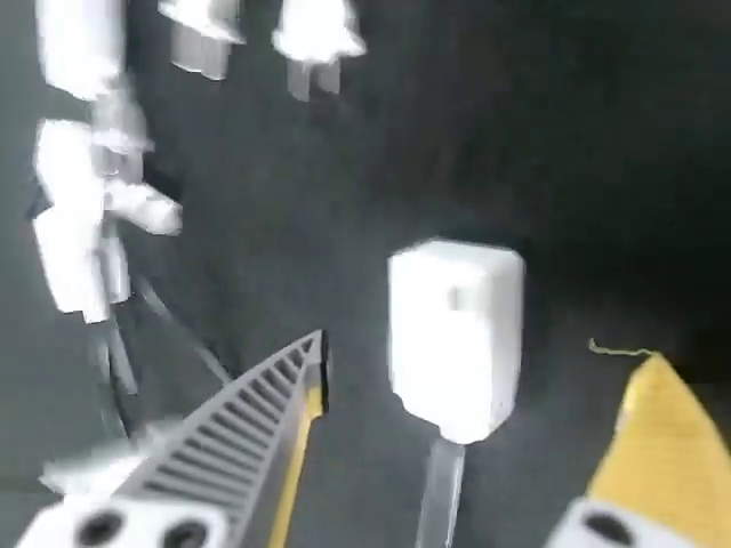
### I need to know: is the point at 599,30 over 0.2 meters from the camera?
no

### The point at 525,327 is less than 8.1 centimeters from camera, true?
no

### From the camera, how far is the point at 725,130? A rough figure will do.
12 centimeters

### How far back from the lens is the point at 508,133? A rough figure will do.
15 centimeters

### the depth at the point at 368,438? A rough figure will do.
19 centimeters

